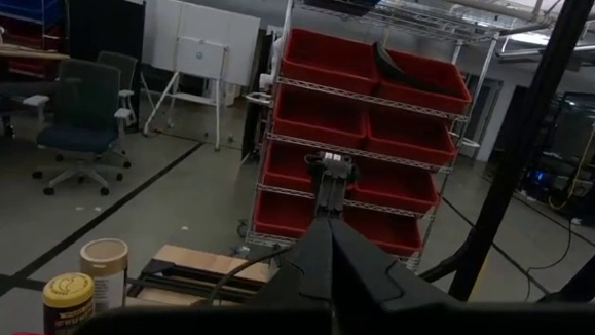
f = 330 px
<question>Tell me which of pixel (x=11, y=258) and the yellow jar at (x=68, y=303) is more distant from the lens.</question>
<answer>Pixel (x=11, y=258) is the farther one.</answer>
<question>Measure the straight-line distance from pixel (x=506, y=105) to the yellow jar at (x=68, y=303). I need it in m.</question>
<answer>My estimate is 6.45 m.</answer>
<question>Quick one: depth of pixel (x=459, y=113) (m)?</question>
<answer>Roughly 1.99 m from the viewpoint.</answer>
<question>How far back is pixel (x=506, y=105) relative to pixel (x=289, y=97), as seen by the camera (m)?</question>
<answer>Just about 3.42 m.</answer>
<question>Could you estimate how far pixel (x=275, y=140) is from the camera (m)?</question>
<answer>Around 2.05 m.</answer>
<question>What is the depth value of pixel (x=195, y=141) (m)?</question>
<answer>Approximately 4.90 m.</answer>
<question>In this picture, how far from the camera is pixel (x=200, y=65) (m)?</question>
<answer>4.88 m or so.</answer>
